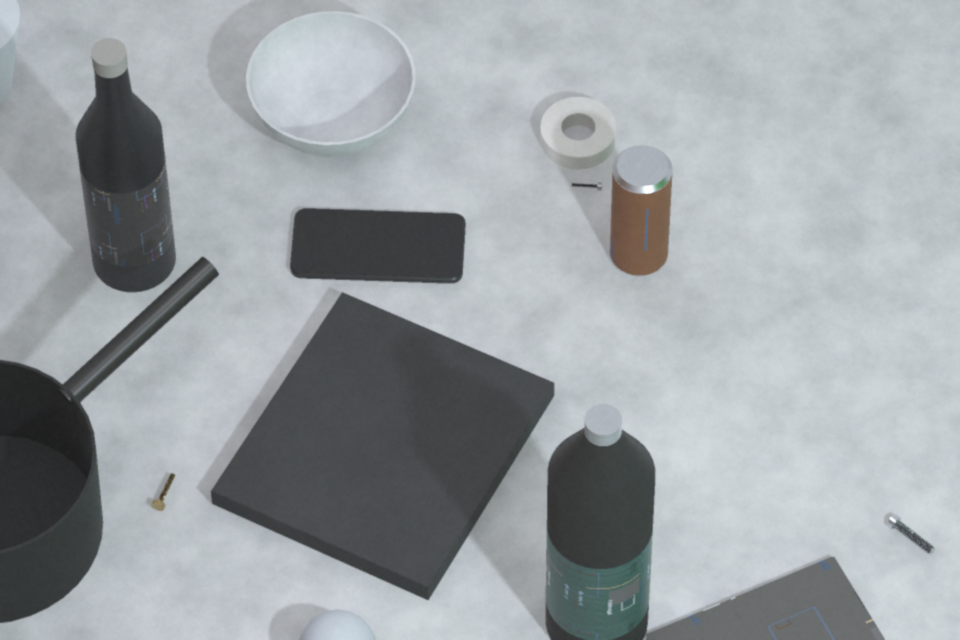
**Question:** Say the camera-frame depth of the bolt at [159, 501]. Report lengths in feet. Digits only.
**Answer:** 12.1

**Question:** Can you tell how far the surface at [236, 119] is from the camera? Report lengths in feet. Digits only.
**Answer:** 13.0

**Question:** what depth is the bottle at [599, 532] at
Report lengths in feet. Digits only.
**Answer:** 11.3

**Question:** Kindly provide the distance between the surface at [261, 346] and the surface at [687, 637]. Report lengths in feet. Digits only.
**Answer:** 1.6

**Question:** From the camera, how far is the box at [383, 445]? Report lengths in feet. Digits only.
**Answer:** 12.2

